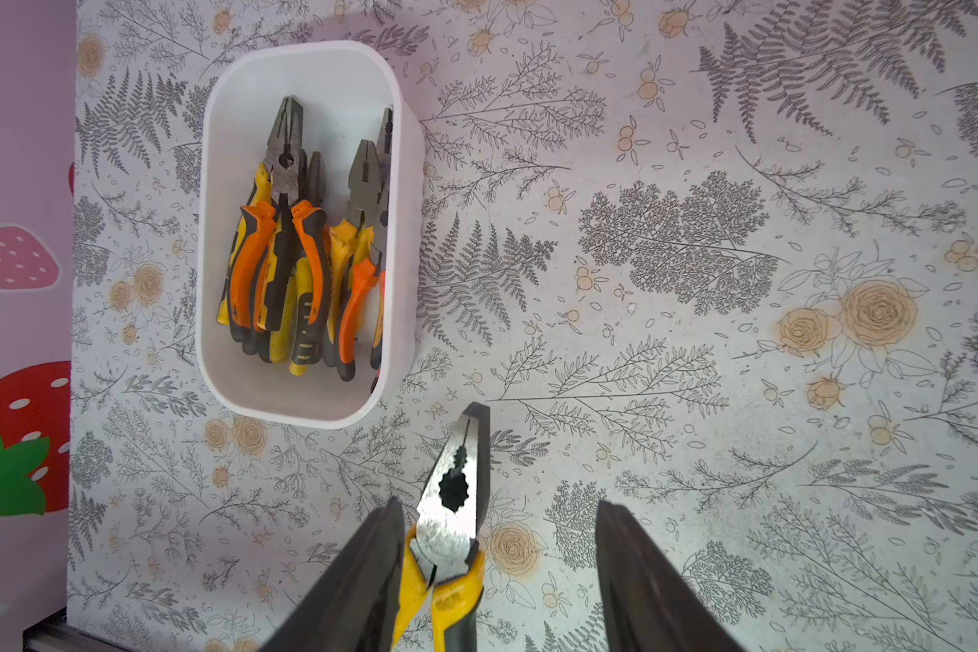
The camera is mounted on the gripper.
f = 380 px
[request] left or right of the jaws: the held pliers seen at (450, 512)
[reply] left
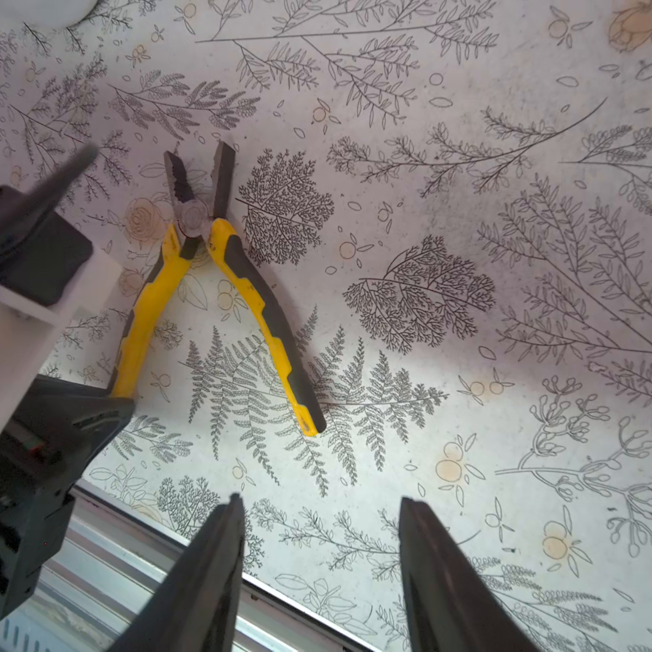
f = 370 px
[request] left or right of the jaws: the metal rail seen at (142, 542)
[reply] left
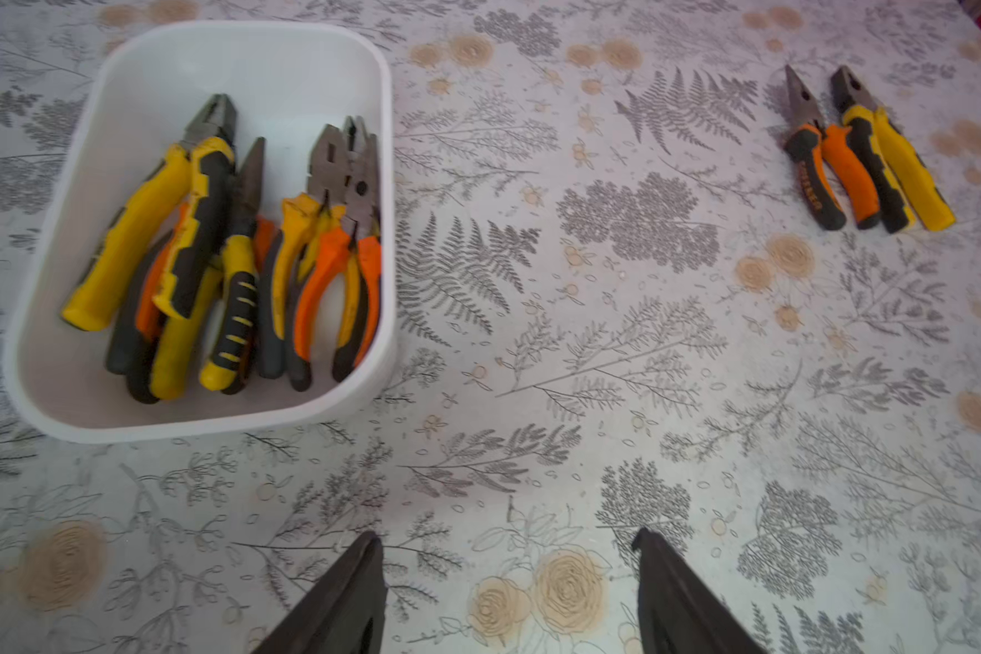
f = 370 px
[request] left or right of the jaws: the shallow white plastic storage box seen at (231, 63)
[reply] left
